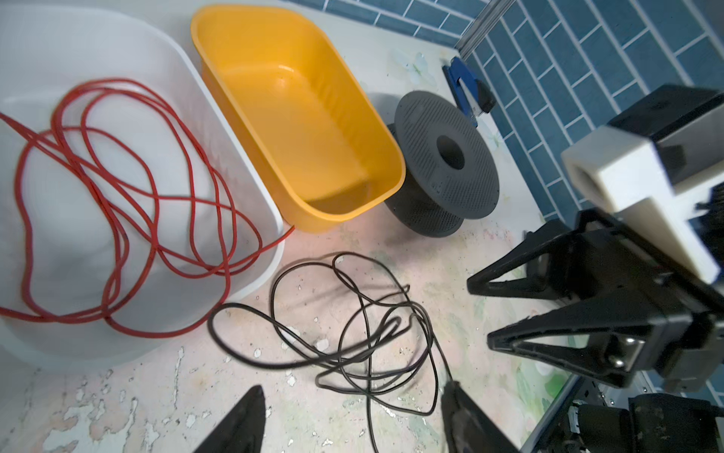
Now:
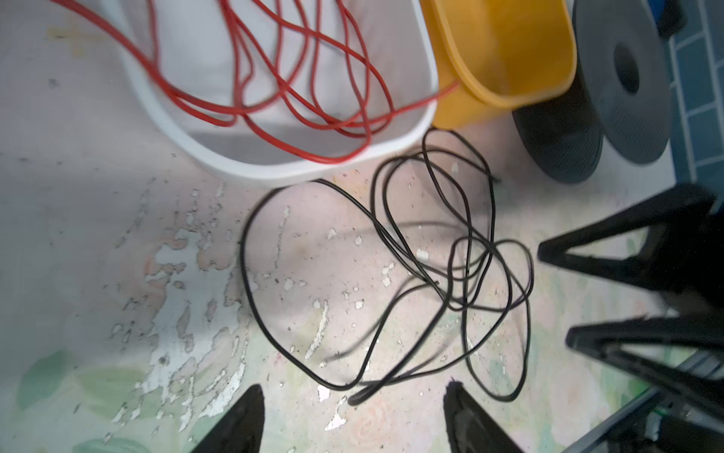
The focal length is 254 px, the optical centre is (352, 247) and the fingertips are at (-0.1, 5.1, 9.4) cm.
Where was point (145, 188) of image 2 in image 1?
[30, 381]
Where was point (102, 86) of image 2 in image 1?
out of view
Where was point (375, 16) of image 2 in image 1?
[235, 174]
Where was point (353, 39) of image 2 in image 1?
[222, 193]
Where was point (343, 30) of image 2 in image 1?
[213, 187]
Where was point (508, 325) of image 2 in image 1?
[419, 378]
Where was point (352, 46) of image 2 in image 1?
[221, 200]
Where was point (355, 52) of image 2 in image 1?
[224, 204]
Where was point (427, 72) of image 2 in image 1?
[274, 221]
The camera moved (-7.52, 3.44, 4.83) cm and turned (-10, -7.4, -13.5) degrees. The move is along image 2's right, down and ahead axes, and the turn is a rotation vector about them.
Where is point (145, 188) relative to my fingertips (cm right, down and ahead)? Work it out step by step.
In image 1: (30, 381)
Lens distortion: small, but non-square pixels can throw off triangulation
Estimated depth ≈ 15.5 cm
Right of the camera ≈ -12.6 cm
Down from the camera ≈ -3.4 cm
Offset = (right, down, depth) - fingertips = (-12.6, -3.4, 15.5) - (-0.1, 5.1, 9.4) = (-12.5, -8.5, 6.1) cm
Would the fingertips close on that exact spot? no
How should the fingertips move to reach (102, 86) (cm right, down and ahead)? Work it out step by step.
In image 1: out of view, so can't triangulate
Estimated depth ≈ 15.1 cm
Right of the camera ≈ -14.8 cm
Down from the camera ≈ -9.0 cm
Offset = (right, down, depth) - fingertips = (-14.8, -9.0, 15.1) - (-0.1, 5.1, 9.4) = (-14.7, -14.1, 5.7) cm
Would the fingertips close on that exact spot? no
